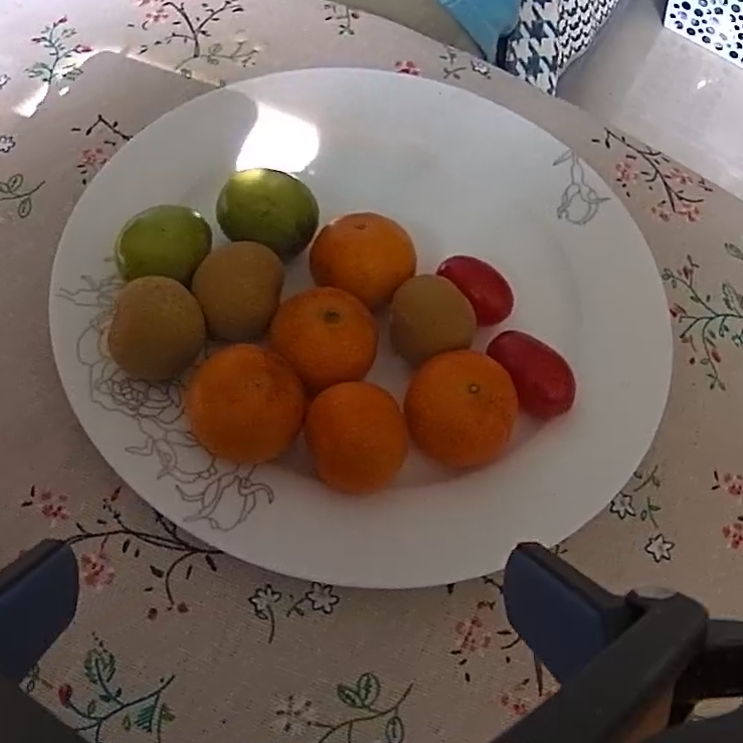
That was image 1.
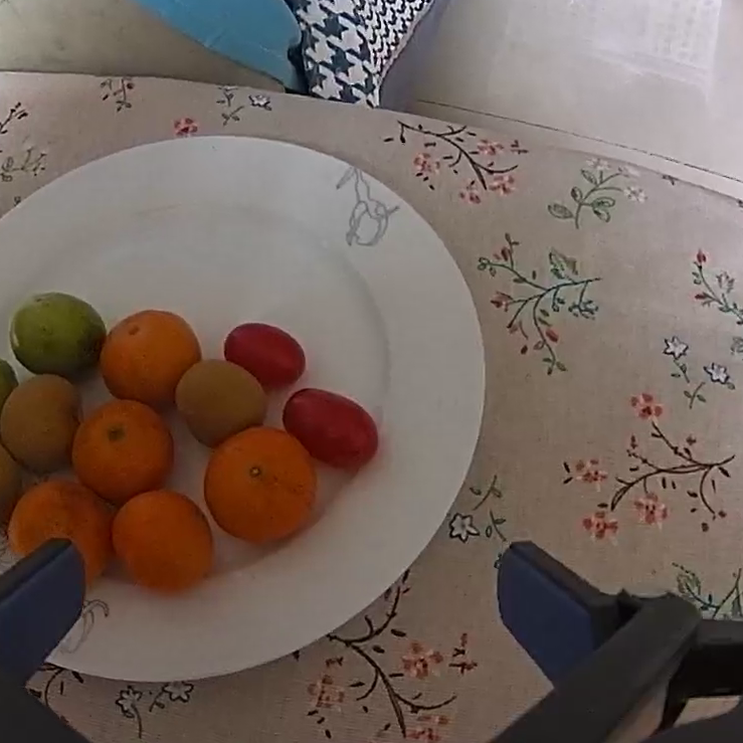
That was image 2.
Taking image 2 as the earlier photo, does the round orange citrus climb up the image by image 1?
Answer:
yes
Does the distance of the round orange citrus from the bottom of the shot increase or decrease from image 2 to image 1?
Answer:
increase
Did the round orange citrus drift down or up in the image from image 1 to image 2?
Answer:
down
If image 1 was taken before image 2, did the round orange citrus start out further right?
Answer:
yes
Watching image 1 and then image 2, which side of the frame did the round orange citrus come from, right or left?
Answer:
right
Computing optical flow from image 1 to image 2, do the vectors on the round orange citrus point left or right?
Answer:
left
